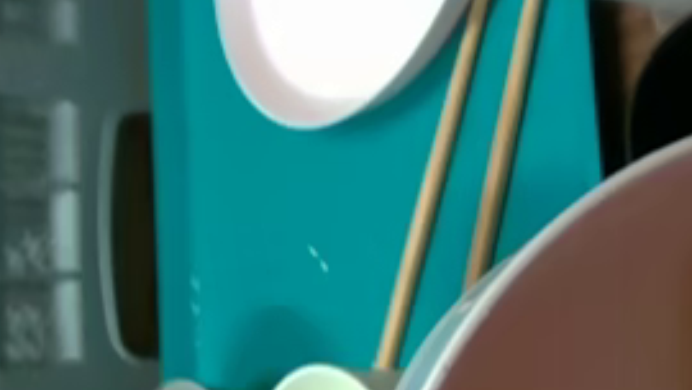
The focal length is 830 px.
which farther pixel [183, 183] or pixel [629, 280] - Pixel [183, 183]
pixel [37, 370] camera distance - 459 millimetres
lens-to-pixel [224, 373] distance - 442 millimetres
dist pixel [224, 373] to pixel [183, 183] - 114 millimetres
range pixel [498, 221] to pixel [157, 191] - 252 millimetres
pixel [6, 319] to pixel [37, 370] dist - 33 millimetres
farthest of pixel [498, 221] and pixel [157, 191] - Pixel [157, 191]
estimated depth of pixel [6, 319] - 460 millimetres
